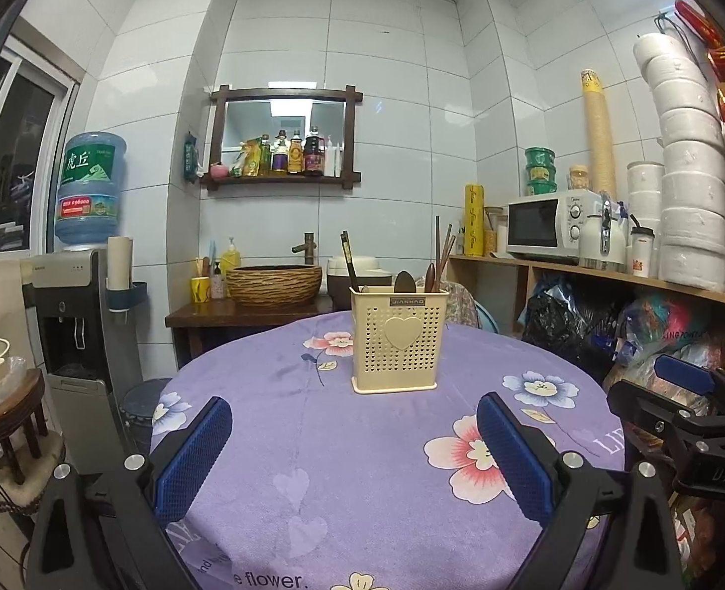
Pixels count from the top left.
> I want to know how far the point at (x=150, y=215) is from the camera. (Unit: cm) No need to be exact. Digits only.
89
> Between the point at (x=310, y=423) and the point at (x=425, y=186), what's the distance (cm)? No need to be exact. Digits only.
144
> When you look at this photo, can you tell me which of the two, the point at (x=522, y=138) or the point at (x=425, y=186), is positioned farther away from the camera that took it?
point at (x=425, y=186)
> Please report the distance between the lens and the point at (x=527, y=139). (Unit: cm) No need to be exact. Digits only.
122
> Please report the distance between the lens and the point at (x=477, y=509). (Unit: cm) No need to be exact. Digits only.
21
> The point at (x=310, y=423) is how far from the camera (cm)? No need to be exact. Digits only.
35
